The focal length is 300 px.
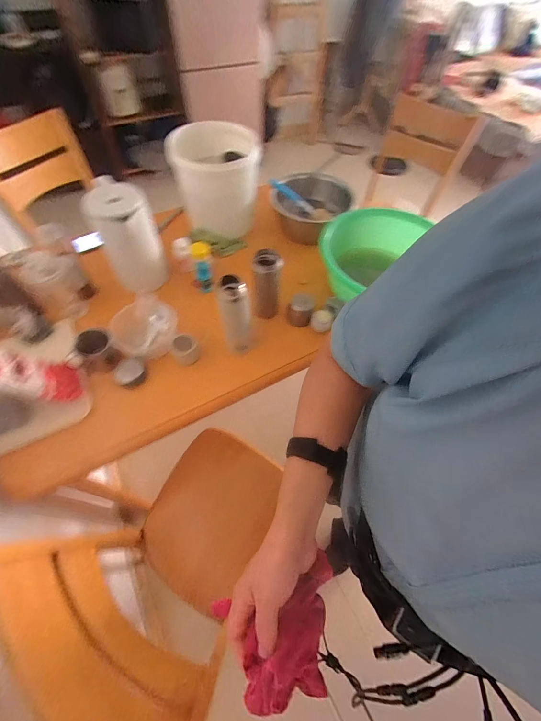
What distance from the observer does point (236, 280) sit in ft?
2.048

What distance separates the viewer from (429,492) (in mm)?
240

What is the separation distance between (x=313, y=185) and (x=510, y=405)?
1076 mm

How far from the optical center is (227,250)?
3.199ft

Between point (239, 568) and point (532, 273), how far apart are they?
1.076m

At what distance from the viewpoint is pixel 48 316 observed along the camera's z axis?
0.778 m

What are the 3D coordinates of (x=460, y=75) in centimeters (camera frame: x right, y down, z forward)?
(125.1, -187.9, 196.8)

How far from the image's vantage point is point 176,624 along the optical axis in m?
1.007

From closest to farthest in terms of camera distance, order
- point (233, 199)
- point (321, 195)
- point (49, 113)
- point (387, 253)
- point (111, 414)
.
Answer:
point (111, 414) → point (233, 199) → point (387, 253) → point (321, 195) → point (49, 113)

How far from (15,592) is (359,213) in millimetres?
1053

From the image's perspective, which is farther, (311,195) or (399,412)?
(311,195)

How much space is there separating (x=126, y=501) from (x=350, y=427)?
3.771ft

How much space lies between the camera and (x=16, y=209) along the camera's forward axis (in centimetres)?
131.8

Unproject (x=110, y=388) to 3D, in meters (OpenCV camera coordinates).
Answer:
(-0.370, 0.065, 0.693)

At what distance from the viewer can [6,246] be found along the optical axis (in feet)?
4.454

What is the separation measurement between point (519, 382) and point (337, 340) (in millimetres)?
192

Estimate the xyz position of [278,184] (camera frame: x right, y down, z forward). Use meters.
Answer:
(0.027, -0.594, 1.005)

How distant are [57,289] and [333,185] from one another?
3.053 ft

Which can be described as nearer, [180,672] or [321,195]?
[180,672]

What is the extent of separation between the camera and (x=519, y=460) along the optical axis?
18.7cm

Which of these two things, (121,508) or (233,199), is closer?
(233,199)

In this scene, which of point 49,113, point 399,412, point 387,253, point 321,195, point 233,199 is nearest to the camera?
point 399,412

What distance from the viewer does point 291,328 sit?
806mm
